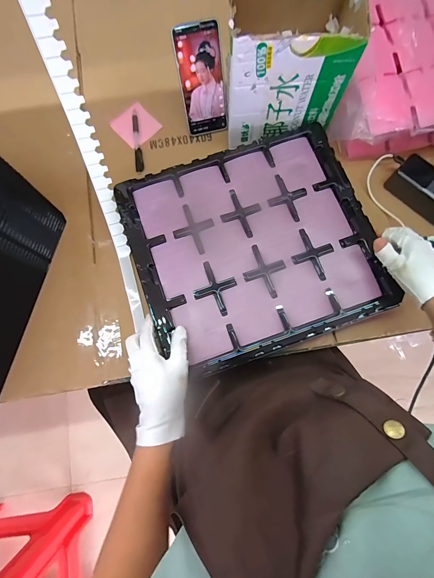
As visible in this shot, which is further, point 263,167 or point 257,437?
point 263,167

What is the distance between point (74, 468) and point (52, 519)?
17.8cm

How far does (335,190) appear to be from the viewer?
1.609 ft

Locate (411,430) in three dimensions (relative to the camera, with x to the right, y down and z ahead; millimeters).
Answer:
(170, 124, 259)

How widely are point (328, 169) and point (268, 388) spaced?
373 millimetres

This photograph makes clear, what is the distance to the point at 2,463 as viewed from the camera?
1197 mm

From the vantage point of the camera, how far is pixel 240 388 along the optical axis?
48.3cm

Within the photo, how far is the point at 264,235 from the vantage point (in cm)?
48.1

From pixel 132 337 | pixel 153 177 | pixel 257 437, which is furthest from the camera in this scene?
pixel 153 177

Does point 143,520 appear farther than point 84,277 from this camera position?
No

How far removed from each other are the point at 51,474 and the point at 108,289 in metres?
1.158

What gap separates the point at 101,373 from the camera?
19.72 inches

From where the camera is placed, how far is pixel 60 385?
49.1 cm

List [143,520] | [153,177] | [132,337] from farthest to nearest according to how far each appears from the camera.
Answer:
[153,177], [132,337], [143,520]

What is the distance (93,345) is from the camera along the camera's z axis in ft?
1.663

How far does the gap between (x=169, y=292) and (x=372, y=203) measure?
0.411 metres

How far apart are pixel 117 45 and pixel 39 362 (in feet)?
2.362

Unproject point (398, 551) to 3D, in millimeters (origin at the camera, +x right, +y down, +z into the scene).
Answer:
(120, 175, 197)

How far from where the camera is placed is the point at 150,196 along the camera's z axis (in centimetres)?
49.7

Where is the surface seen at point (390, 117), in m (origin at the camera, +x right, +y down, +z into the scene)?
(0.277, -0.274, 0.473)

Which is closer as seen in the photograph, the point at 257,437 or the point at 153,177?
the point at 257,437

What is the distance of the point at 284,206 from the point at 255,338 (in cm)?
22.1

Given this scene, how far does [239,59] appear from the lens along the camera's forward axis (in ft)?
1.313
